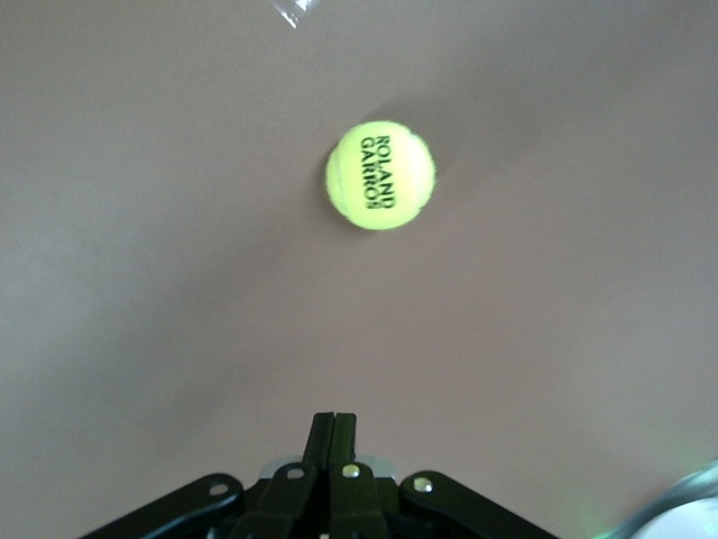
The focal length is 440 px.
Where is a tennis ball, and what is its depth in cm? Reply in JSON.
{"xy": [379, 165], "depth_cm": 25.2}
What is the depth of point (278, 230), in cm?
31.4
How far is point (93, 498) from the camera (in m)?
0.366
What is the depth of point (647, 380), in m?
0.429
